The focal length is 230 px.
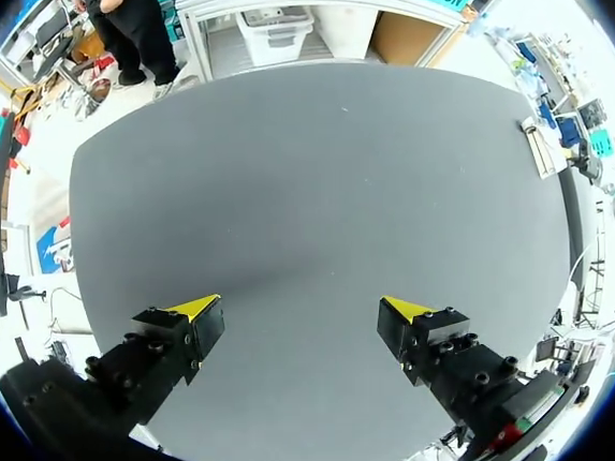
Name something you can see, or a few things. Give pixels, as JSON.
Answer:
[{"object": "bag", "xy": [542, 147]}]

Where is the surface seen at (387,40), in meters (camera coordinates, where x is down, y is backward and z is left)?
(-1.057, -0.877, -0.465)

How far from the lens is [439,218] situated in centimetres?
27.0

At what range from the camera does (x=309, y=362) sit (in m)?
0.230

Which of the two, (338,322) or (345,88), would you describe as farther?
(345,88)

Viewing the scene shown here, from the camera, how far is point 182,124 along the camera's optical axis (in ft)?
0.757

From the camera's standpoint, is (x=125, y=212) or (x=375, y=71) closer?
(x=125, y=212)

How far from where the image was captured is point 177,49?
87.8 cm

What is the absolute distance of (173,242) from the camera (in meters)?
0.219

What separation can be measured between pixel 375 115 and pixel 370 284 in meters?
0.218

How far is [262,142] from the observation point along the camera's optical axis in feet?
0.798

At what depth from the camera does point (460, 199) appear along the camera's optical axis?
0.279m

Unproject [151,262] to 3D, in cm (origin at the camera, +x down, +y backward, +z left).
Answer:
(3.8, -21.3, 17.6)

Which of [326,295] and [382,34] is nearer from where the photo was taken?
[326,295]

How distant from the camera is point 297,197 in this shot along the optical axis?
244mm

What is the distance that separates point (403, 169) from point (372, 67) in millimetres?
181

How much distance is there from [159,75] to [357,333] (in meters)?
1.444

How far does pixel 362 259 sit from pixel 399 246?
0.170 ft
